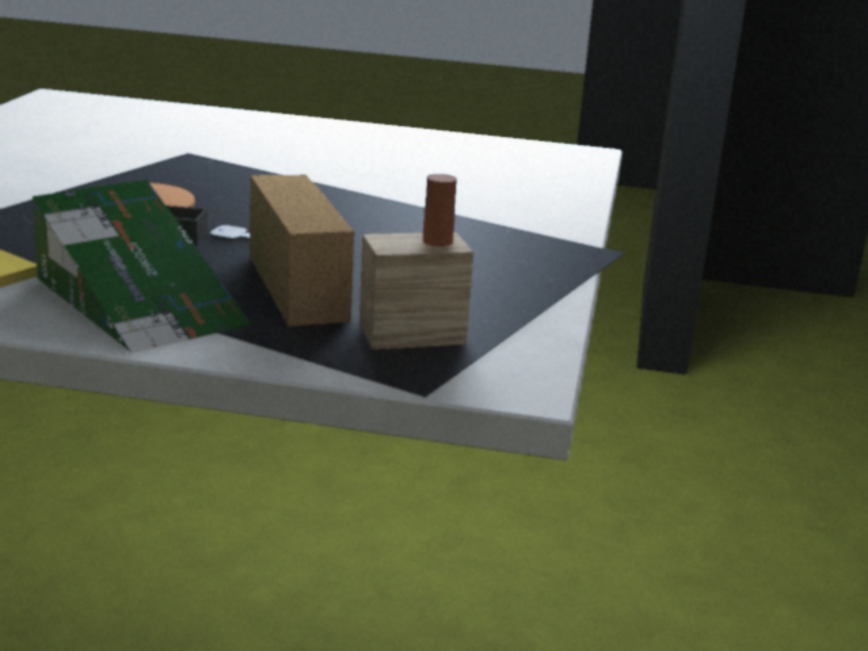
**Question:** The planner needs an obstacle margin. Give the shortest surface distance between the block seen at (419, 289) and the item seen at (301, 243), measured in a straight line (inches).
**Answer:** ~0.3 inches

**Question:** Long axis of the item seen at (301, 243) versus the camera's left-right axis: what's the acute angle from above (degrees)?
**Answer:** ~71 deg

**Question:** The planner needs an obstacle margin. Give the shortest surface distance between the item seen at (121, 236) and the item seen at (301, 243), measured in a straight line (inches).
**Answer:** ~1.0 inches

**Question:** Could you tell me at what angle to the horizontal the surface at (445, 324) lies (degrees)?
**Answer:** ~90 deg

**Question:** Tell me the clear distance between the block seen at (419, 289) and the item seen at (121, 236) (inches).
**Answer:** ~3.0 inches

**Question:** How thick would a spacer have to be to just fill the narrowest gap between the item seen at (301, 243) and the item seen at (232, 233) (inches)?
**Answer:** ~1.3 inches

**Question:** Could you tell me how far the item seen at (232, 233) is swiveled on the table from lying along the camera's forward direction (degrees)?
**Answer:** ~73 deg

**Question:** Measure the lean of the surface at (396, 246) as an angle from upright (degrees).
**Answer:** ~90 deg

